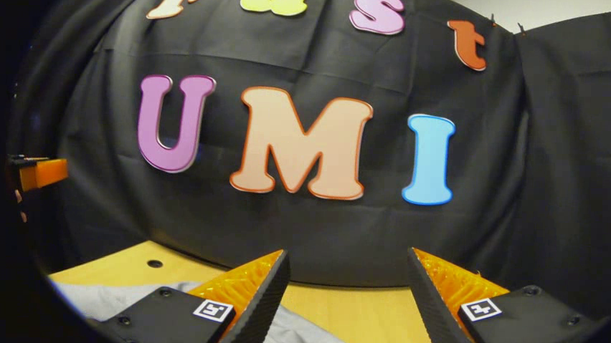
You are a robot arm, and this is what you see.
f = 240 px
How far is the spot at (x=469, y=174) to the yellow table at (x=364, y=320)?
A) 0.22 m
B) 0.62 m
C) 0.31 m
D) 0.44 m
B
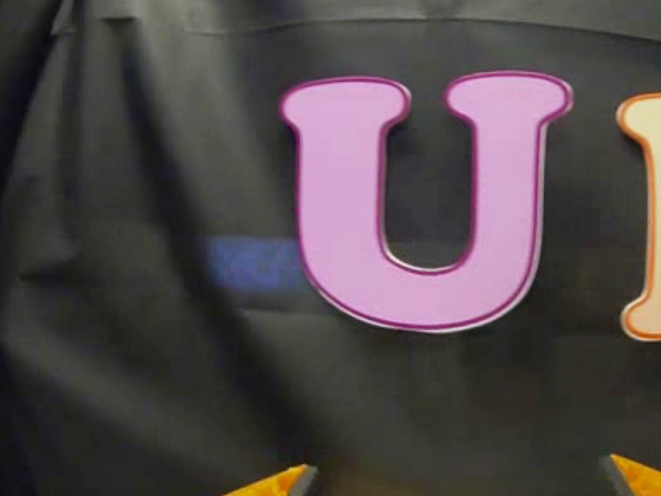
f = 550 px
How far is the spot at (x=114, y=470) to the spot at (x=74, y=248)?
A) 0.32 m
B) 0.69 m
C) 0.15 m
A
